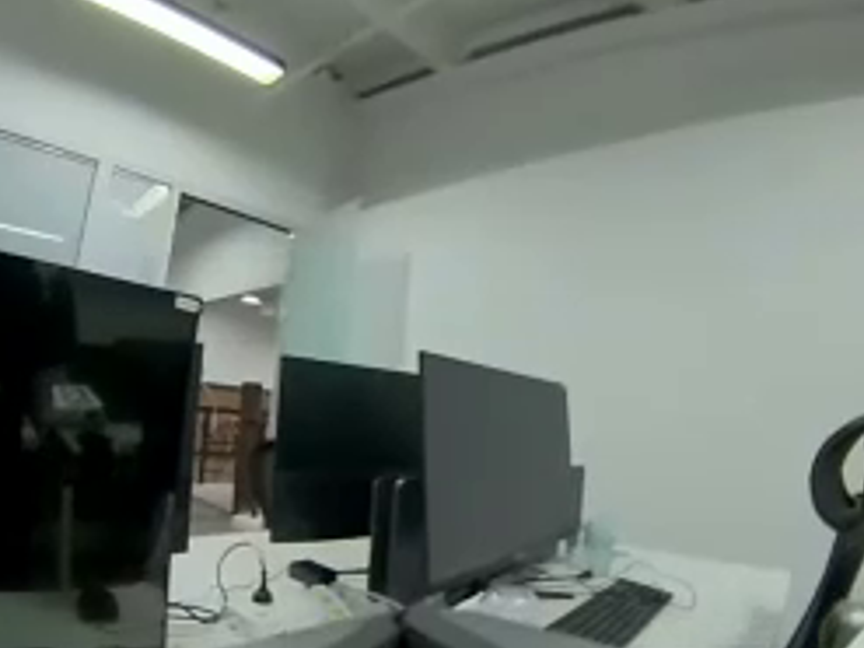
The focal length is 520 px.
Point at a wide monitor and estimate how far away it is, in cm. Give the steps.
Pixel: (351, 425)
Opposite edges: (341, 538), (352, 366)
Size in the image = sqrt((352 - 341)^2 + (538 - 366)^2) = 172 px
True size ≈ 34.9 cm
Depth = focal length * true size / size in the image = 520 * 34.9 / 172 = 105.5 cm
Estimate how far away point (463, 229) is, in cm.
290.5
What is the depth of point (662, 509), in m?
2.052
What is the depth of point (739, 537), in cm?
183.2
